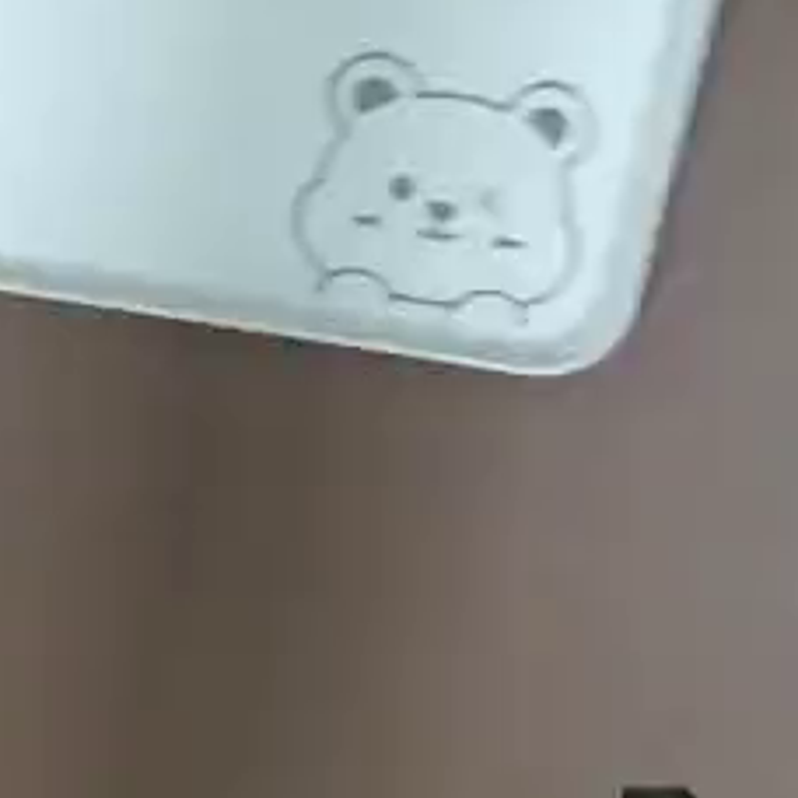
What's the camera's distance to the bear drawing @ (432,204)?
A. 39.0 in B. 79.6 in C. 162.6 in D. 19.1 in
D. 19.1 in
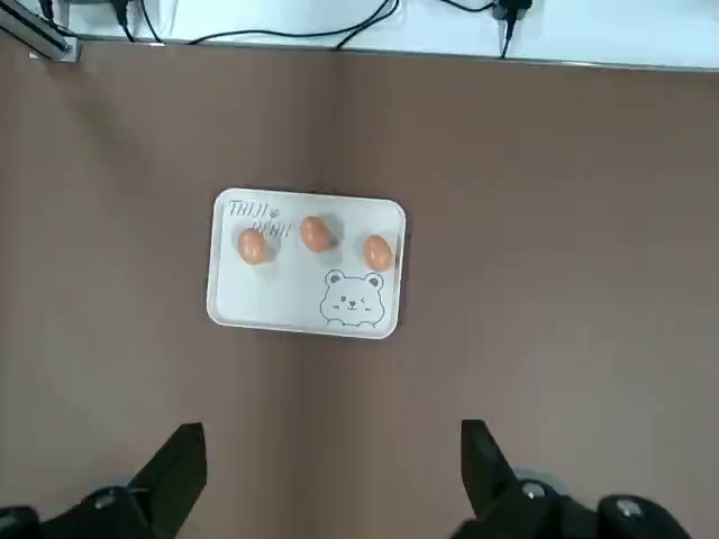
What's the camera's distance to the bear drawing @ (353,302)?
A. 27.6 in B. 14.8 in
A. 27.6 in
